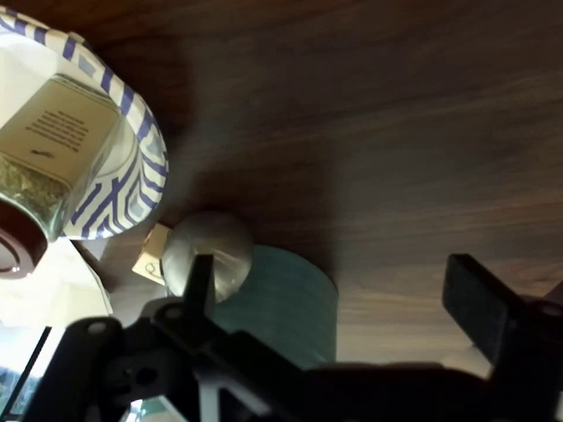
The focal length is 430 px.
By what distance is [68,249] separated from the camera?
34.7 centimetres

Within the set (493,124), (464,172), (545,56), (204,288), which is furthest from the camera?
(464,172)

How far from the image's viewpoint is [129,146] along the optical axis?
10.05 inches

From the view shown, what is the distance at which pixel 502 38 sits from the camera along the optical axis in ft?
0.652

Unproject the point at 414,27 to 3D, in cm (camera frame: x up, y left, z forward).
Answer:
(8.3, -5.9, 19.9)

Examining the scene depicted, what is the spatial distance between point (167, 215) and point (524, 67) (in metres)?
0.229

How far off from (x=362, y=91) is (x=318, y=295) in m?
0.155

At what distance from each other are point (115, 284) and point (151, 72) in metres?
0.224

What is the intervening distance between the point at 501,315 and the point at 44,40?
20.0cm

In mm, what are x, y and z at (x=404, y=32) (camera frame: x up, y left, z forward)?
(81, -55, 201)

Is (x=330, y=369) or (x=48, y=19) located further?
(x=48, y=19)

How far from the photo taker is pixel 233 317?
287 mm

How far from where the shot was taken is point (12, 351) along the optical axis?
52.0 centimetres

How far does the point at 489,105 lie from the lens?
22.2 centimetres

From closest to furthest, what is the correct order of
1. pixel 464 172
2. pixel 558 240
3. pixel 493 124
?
1. pixel 493 124
2. pixel 464 172
3. pixel 558 240

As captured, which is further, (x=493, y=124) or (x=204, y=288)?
(x=493, y=124)

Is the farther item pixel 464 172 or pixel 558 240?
pixel 558 240

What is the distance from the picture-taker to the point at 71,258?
13.93 inches

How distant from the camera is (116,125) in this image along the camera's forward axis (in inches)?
9.08

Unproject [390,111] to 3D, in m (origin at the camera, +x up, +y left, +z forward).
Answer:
(0.052, -0.057, 0.230)

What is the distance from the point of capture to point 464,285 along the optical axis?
149 millimetres

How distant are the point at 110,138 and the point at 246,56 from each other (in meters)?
0.086
